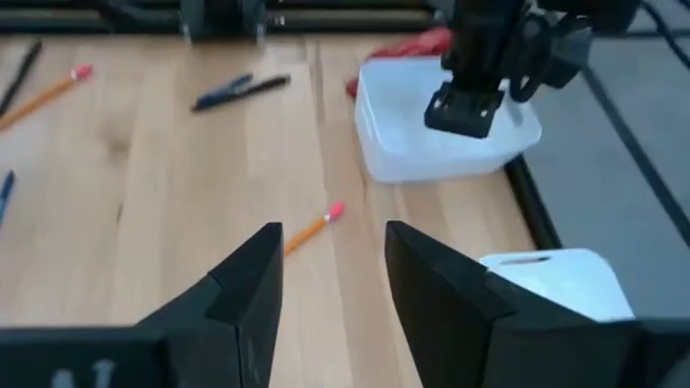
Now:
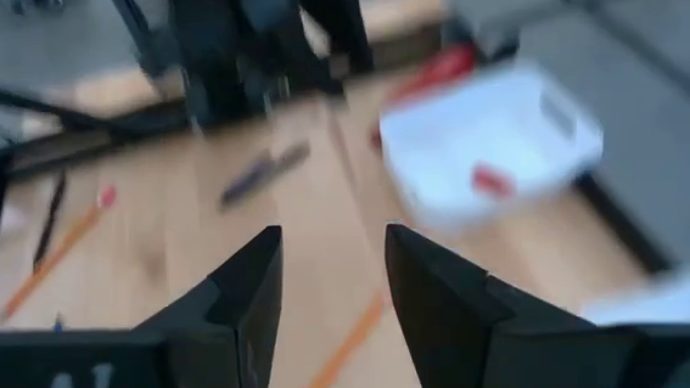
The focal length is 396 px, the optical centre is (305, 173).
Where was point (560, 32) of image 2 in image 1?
hidden
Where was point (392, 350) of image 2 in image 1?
[321, 264]
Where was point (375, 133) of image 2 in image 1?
[352, 83]
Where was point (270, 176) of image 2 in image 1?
[248, 96]
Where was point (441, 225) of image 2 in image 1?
[389, 172]
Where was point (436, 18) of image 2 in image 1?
out of view
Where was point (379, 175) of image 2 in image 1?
[346, 120]
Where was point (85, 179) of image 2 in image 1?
[62, 52]
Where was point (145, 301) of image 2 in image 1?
[103, 175]
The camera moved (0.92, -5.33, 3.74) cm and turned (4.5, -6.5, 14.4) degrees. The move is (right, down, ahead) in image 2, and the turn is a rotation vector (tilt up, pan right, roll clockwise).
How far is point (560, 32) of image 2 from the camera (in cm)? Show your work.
In image 1: hidden, so can't triangulate
Depth by eye ≈ 181.0 cm
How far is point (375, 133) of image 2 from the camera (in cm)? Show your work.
In image 1: (352, 83)
Lens distortion: small
Without the rotation = (352, 83) rotated by (-4.5, 6.5, -14.4) degrees = (377, 99)
Disparity in y = 99 - 133 = -34 px
Pixels from centre = 99 - 173 = -74 px
Depth = (focal length * move down - pixels from centre * move ahead) / disparity = (396 * (-5.33) - (-74) * 3.74) / (-34) = (-2110.68 - (-276.76)) / (-34) = -1833.92 / (-34) = 53.9 cm
